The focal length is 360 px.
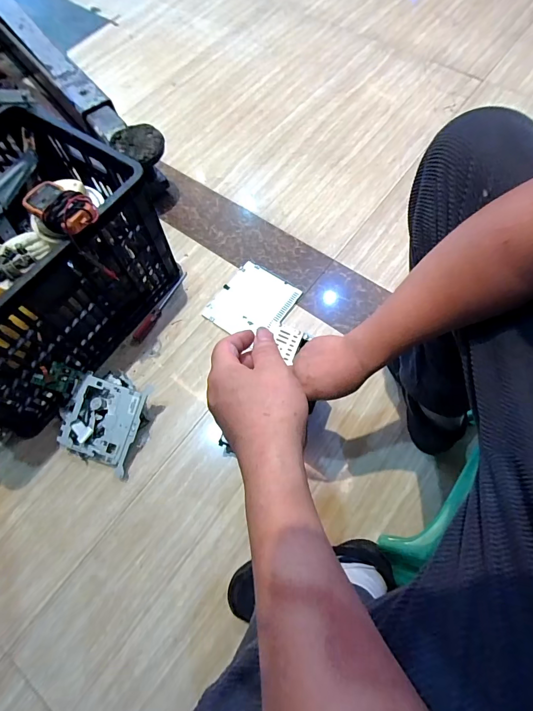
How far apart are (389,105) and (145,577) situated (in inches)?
53.07

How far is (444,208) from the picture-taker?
407 millimetres

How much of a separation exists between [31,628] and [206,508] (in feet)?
1.14

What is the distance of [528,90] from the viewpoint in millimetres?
1098

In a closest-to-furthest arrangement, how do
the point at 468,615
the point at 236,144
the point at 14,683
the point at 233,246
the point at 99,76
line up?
1. the point at 468,615
2. the point at 14,683
3. the point at 233,246
4. the point at 236,144
5. the point at 99,76

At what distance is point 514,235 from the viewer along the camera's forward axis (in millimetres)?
311

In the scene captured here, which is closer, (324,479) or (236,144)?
(324,479)

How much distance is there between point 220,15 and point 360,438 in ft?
5.16

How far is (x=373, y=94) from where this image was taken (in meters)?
1.11

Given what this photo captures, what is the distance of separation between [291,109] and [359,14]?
0.59m

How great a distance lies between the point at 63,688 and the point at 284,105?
1455mm

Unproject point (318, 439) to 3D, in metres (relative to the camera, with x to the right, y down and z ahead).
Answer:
(0.101, 0.163, 0.691)

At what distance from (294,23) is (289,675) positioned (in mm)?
1716

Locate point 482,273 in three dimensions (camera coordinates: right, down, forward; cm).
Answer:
(20.2, -7.7, 33.5)

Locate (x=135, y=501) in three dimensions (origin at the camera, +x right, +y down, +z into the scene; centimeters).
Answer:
(-24.5, 27.5, 67.2)

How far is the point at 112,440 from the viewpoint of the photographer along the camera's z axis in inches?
26.65

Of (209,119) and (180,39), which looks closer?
(209,119)

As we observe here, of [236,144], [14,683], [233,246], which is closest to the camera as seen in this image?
[14,683]

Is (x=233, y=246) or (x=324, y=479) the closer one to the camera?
(x=324, y=479)

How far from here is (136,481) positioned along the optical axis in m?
0.68

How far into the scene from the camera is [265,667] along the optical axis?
0.19 meters

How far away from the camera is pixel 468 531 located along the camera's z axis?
0.31 meters

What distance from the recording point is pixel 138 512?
2.180ft
